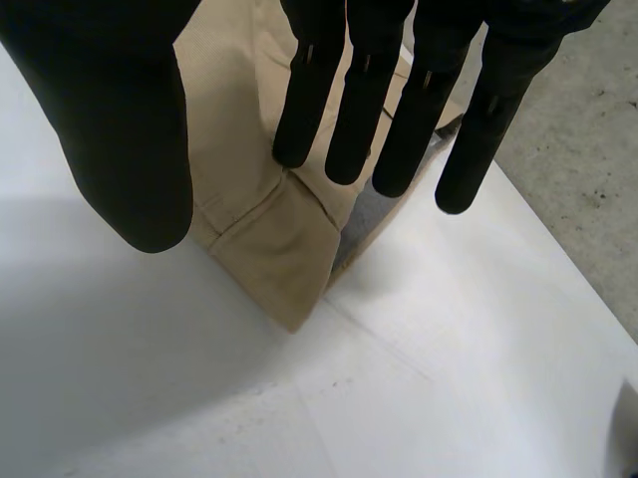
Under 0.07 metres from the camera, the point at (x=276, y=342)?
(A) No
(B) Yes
A
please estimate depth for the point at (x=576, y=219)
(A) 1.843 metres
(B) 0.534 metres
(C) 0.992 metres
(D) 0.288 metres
B
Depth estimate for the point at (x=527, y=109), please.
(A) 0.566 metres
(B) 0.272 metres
A
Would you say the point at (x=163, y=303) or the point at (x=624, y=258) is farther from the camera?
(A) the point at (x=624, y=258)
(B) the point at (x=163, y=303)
A
